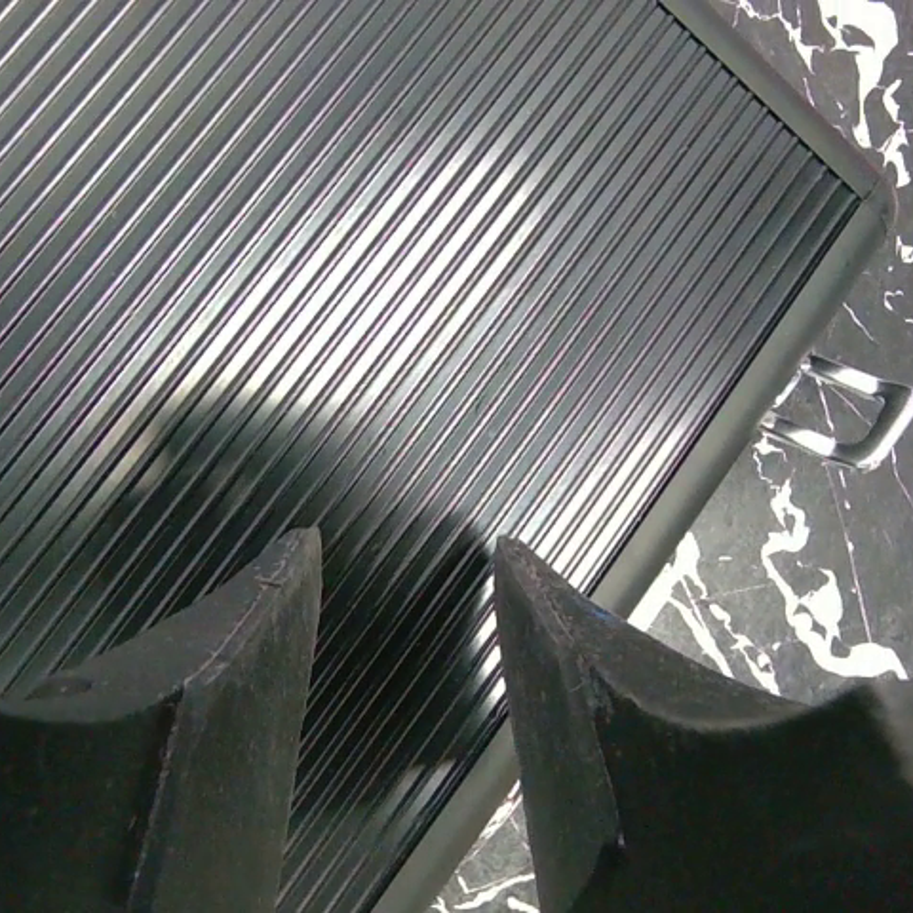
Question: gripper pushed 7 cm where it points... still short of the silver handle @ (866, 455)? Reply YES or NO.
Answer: NO

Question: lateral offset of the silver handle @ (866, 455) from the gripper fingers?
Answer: Right 0.113 m

